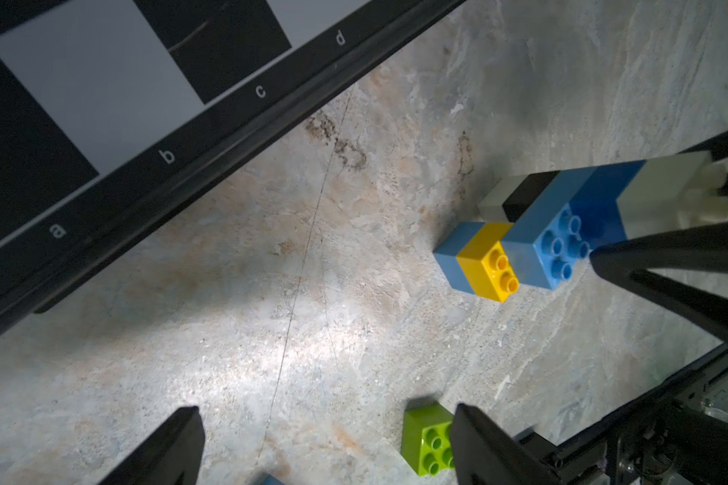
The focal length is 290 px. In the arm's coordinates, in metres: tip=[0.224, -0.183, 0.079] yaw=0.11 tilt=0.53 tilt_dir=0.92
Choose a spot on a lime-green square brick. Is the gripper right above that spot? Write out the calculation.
Lime-green square brick: pixel (427, 421)
Spot straight below the gripper: (277, 339)
Gap right in the picture ~ 0.096 m
Gap up in the picture ~ -0.062 m
Picture right, in the arm's axes = (cos(yaw), sin(yaw)) = (cos(0.11), sin(0.11)) = (0.994, 0.110)
Picture up, in the arm's axes = (-sin(yaw), cos(yaw)) = (-0.110, 0.994)
Move = gap right * picture right + gap up * picture up = 0.096 * (0.994, 0.110) + (-0.062) * (-0.110, 0.994) = (0.102, -0.051) m
New position = tip + move = (0.224, -0.183) + (0.102, -0.051) = (0.326, -0.234) m
Length of the move = sqrt(0.102**2 + (-0.051)**2) = 0.114 m
Lined up (within 0.02 m)? 0.114 >= 0.02, so no
